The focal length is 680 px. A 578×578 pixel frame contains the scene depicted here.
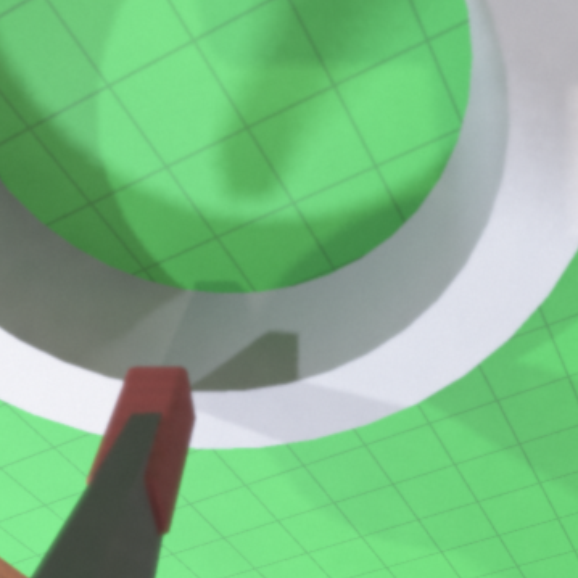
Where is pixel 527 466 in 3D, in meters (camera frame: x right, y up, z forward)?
(0.052, -0.039, 0.147)

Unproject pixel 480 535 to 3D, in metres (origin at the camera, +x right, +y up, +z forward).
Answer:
(0.046, -0.059, 0.162)

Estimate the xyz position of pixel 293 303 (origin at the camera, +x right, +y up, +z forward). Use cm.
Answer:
(0.1, -0.2, 11.6)

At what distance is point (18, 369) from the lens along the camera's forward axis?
101 millimetres

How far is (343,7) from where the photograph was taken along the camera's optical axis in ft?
0.296

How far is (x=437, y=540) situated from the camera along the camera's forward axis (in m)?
0.164

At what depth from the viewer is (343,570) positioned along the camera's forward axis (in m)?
0.173

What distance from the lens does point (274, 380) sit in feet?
0.334

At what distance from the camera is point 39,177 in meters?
0.109

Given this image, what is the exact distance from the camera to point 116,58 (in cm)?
9.7

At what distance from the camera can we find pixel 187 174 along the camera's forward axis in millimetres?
107

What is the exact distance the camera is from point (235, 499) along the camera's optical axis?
6.19 inches

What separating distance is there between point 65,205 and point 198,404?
3.9 cm
